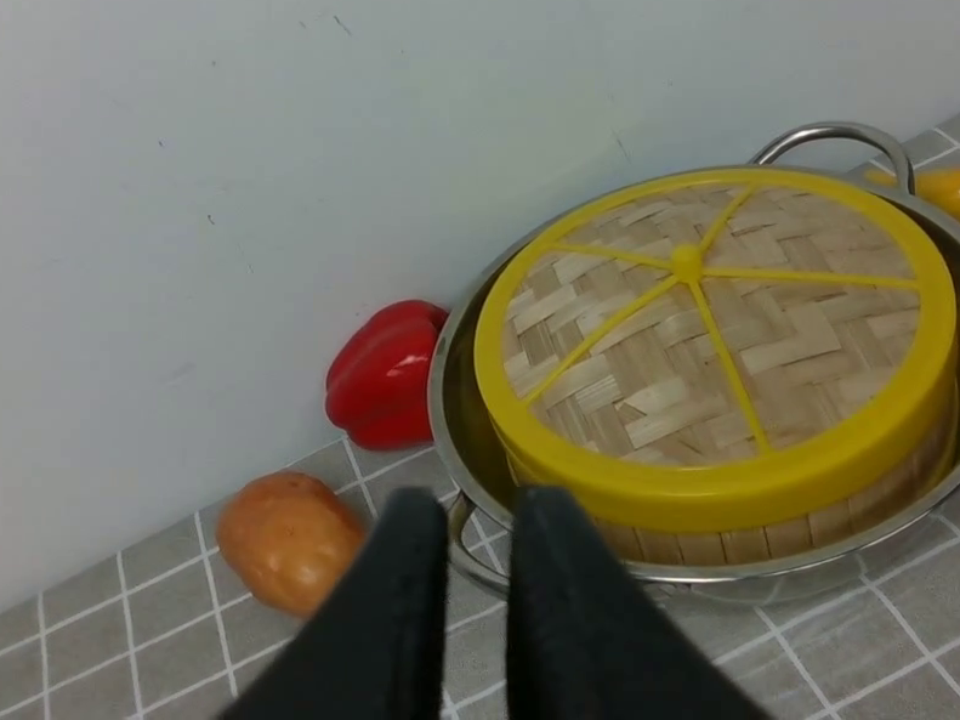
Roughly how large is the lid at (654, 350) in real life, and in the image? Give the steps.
True size ≈ 20.9 cm
Edges: (476, 355), (953, 343)
Size in pixels = √((953 − 476)² + (355 − 343)²) = 477 px
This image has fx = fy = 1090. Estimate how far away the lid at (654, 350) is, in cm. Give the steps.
Depth = focal length × true size / size in pixels = 1090 × 20.9 / 477 = 47.8 cm
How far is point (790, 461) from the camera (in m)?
0.429
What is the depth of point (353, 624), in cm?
8.5
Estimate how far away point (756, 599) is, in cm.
46.1
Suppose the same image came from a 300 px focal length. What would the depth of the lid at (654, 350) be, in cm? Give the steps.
Depth = focal length × true size / size in pixels = 300 × 20.9 / 477 = 13.1 cm
